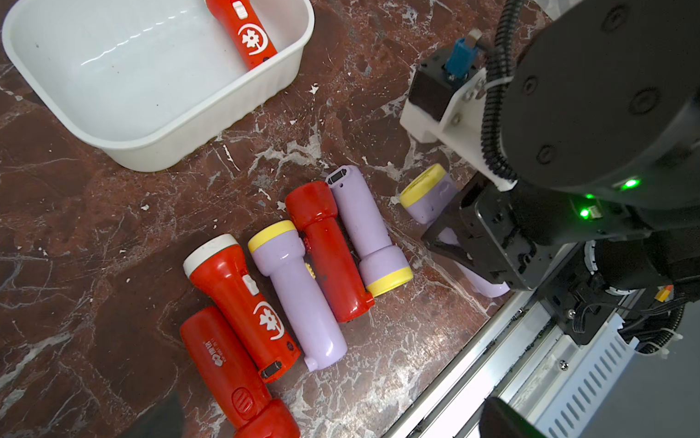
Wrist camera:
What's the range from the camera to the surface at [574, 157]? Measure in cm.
10.7cm
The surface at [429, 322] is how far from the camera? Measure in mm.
314mm
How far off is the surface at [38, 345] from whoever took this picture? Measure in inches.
8.8in
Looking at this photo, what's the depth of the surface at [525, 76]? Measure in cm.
12.6cm
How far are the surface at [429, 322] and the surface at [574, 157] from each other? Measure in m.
0.238m
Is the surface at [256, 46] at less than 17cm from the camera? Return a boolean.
false
